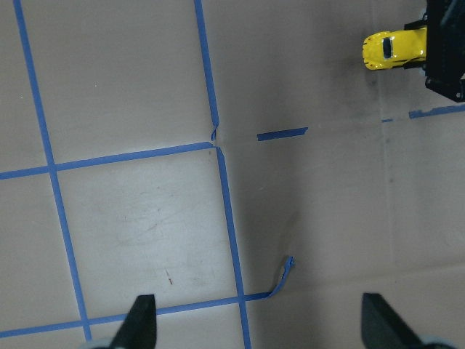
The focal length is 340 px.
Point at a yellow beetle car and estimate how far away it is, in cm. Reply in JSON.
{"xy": [388, 50], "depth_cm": 41.6}
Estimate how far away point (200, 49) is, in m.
0.468
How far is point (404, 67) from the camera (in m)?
0.438
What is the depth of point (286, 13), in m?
0.466
